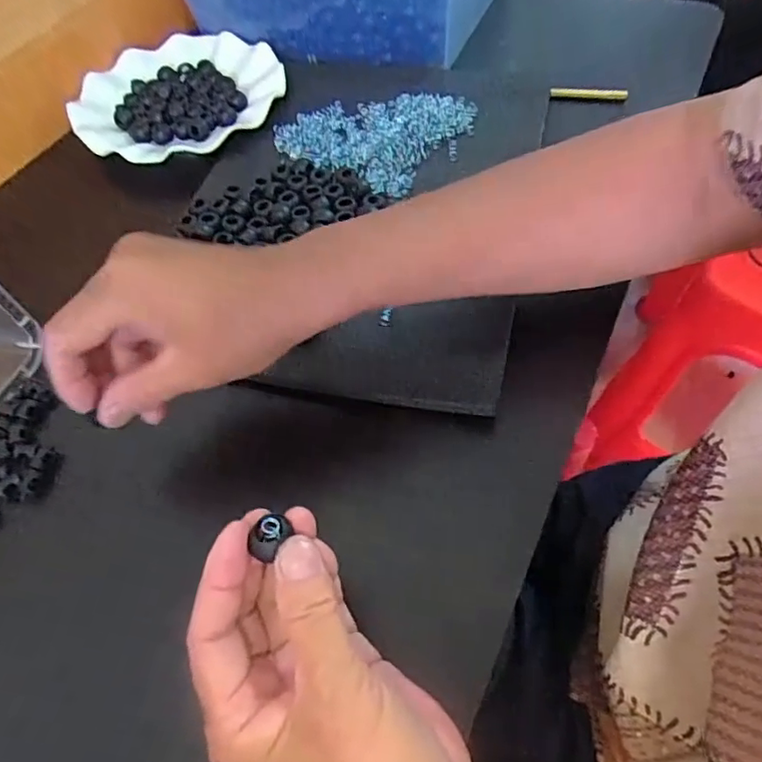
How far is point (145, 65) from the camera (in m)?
0.509
